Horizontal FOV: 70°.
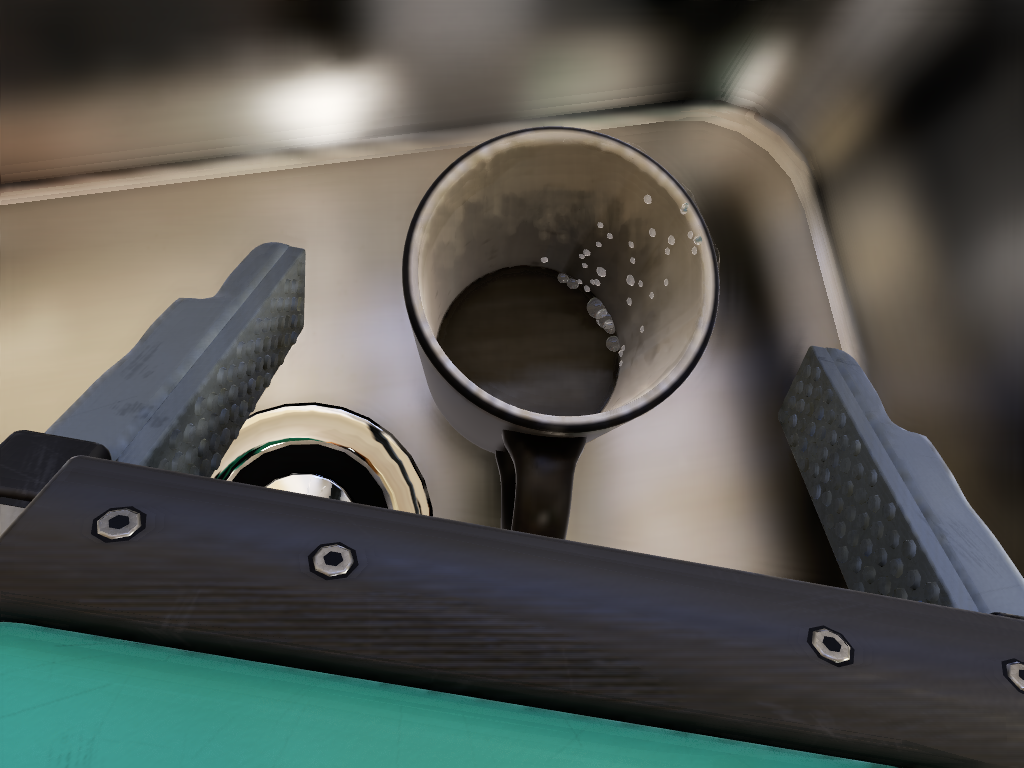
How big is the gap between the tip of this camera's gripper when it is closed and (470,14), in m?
0.127

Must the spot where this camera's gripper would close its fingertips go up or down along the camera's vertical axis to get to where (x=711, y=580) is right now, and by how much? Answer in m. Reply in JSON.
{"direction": "down", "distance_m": 0.032}

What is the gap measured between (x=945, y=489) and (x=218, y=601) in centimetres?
11.5

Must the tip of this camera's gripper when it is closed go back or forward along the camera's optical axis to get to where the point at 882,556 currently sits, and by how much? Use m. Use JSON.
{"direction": "back", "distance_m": 0.045}

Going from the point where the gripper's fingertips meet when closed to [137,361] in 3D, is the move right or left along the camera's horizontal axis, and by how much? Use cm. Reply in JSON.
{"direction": "left", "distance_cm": 6.7}

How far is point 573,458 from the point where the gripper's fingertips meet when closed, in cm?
3.7

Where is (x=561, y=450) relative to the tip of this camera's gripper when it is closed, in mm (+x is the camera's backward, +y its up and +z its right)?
(-20, -28, 3)

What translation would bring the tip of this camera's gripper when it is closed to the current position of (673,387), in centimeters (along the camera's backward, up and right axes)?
(-1.4, -1.2, 3.0)

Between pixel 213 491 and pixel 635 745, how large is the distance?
4.8 cm

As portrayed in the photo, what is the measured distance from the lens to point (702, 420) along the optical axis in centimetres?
27.6

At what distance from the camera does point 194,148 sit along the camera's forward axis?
0.884 ft

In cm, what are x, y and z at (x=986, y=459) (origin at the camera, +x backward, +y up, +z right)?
(-23.2, -2.4, 15.1)

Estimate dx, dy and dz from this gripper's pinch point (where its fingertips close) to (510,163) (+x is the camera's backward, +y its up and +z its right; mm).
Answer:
(-32, 48, -10)

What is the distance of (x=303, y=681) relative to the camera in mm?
61

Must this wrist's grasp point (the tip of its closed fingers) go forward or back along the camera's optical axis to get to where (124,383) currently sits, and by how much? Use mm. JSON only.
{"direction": "back", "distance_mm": 57}

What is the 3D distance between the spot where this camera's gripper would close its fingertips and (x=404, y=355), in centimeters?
11.8

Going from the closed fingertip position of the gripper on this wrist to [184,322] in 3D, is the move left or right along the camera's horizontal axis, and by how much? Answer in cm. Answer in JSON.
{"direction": "left", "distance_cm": 6.4}

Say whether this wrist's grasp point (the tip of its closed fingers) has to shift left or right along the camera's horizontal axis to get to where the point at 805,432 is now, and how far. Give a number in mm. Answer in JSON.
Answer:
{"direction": "right", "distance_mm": 53}

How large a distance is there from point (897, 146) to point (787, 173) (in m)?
0.053

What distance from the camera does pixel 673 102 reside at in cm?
29.6
